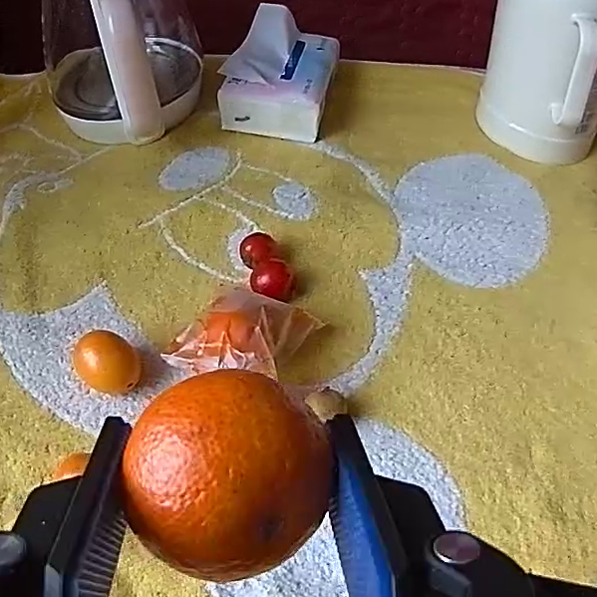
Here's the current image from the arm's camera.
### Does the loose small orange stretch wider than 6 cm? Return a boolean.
false

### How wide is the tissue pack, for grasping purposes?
9.6 cm

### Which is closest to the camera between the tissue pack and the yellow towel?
the yellow towel

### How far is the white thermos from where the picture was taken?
41.9 cm

